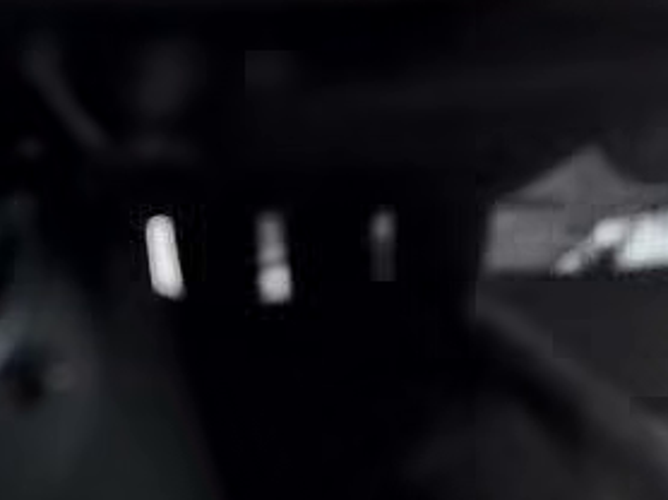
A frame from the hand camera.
Q: What depth does the camera see the spot at pixel (181, 205) at?
A) 13.3 centimetres B) 6.9 centimetres
A: B) 6.9 centimetres
Q: Estimate depth: the spot at pixel (22, 140).
A) 13.0 centimetres B) 6.0 centimetres
A: B) 6.0 centimetres
Q: The spot at pixel (522, 332) is how far from the camera?
A) 9.2 centimetres B) 19.7 centimetres C) 28.9 centimetres D) 13.4 centimetres
A: A) 9.2 centimetres
Q: How far into the scene is the spot at pixel (462, 299), counting from the camera?
A) 8.9 centimetres B) 15.2 centimetres
A: A) 8.9 centimetres
